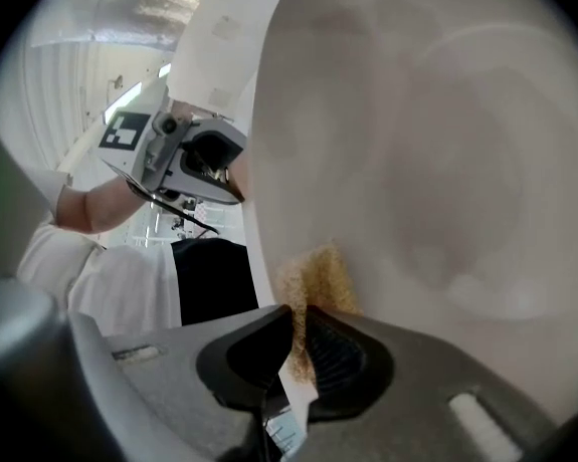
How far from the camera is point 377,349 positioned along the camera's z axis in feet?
0.156

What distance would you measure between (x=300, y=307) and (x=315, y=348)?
0.031 meters

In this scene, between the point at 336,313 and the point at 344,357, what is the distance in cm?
3.3

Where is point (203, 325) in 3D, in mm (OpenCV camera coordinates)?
(-45, 49, 66)

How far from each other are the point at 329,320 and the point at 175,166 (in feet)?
0.715

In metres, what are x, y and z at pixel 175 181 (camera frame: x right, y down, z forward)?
(-0.133, -0.057, 0.152)

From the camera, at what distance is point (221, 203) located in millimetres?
167

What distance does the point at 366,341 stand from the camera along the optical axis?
54 mm

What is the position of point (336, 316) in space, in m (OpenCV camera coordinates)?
(0.029, 0.054, 0.085)

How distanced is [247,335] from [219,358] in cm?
2.0

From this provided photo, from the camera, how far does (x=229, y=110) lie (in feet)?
1.355

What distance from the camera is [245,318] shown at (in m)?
0.081

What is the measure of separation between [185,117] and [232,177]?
0.342 ft

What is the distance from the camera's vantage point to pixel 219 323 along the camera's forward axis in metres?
0.072

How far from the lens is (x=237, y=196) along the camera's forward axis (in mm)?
168

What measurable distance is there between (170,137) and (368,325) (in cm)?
25.5

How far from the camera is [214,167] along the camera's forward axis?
21.0 centimetres

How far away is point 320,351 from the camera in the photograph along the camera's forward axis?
0.083m
